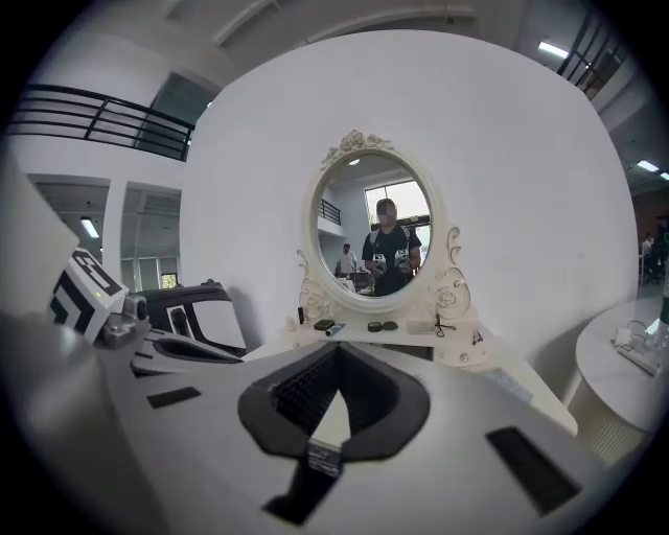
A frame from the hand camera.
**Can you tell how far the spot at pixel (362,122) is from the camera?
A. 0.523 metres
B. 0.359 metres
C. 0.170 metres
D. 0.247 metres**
A

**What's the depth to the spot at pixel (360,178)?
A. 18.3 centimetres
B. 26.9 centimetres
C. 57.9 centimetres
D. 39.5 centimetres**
C

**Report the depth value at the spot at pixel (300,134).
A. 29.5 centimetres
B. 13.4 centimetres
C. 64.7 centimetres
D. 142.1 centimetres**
C

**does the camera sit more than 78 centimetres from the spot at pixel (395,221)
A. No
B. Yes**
A

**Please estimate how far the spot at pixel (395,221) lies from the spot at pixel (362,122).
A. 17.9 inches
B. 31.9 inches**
A

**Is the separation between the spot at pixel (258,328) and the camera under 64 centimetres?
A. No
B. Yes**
A

